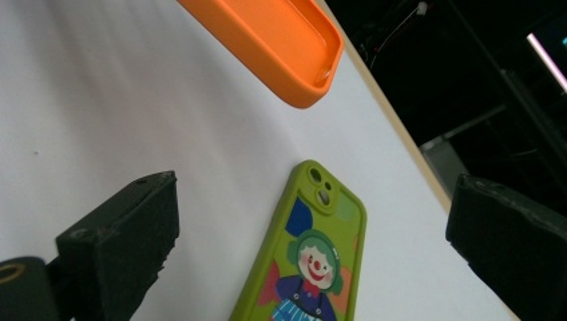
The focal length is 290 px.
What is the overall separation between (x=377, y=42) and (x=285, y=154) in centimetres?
151.4

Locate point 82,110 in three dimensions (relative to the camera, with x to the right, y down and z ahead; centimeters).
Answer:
(-10.6, -2.6, 15.2)

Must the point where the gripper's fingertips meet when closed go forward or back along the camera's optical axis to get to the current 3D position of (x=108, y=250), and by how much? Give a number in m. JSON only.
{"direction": "back", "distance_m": 0.057}

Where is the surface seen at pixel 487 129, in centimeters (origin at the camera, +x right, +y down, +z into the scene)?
(99.4, -15.3, 140.5)

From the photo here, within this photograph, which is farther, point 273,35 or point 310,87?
point 273,35

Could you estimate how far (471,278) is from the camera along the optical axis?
33.1cm

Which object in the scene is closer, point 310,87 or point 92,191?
point 310,87

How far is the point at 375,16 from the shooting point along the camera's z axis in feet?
4.780

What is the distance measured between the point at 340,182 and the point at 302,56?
0.131 m

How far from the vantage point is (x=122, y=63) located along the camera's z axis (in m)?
0.180

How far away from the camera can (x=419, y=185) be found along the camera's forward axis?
1.187ft

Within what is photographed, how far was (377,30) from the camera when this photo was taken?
149.7 cm

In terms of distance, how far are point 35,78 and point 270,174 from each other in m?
0.144

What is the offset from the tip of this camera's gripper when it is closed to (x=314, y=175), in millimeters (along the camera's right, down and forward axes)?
(17, 6, 121)

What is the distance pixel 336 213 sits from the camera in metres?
0.226

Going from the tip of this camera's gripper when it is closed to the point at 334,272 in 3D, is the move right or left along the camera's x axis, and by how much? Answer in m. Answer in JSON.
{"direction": "right", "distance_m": 0.026}

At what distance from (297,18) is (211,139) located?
0.094 meters

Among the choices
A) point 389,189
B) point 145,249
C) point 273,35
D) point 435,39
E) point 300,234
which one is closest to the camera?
point 145,249

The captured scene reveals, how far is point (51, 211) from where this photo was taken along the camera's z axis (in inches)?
4.92

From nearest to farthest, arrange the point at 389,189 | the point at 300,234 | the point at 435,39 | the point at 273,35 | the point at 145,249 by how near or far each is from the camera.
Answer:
the point at 145,249 → the point at 273,35 → the point at 300,234 → the point at 389,189 → the point at 435,39

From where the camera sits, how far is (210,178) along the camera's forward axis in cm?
18.1

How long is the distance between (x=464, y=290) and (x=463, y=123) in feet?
4.406

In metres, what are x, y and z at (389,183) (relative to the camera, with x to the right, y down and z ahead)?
(0.116, 0.026, 0.316)

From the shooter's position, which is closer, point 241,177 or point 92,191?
point 92,191

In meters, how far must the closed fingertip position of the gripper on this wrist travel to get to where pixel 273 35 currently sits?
0.070

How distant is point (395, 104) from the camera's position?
5.018 feet

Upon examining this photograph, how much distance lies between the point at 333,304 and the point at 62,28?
9.10 inches
